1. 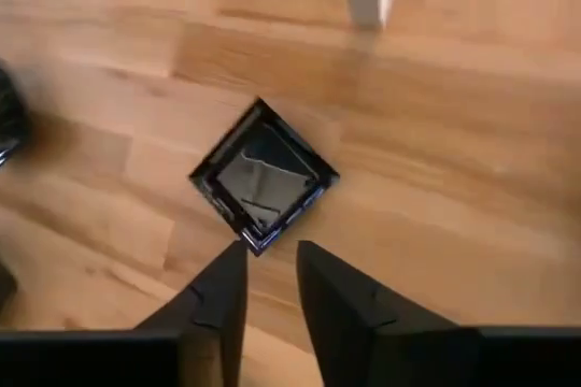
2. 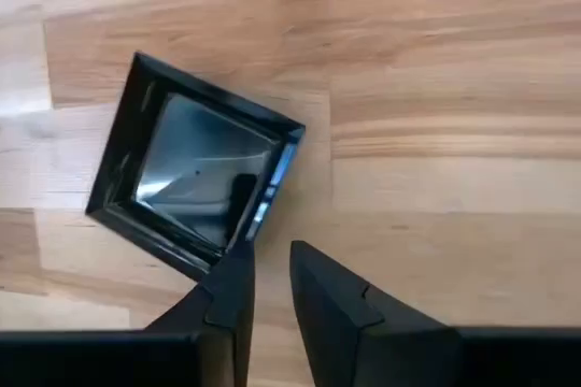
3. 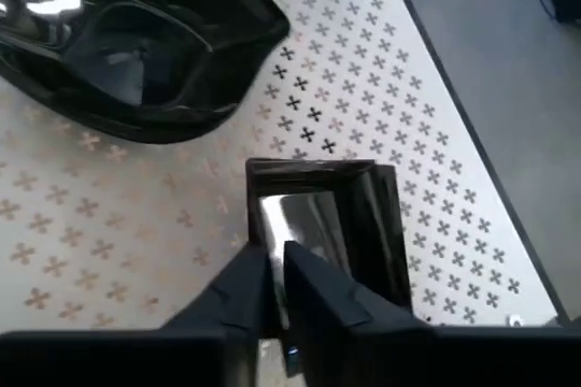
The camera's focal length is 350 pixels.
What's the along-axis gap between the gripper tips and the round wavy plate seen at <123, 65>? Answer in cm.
~3.2 cm.

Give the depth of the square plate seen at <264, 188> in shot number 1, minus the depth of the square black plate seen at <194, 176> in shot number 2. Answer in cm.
6.7 cm.

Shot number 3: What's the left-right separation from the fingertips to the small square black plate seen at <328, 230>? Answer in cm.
Right 2.1 cm.

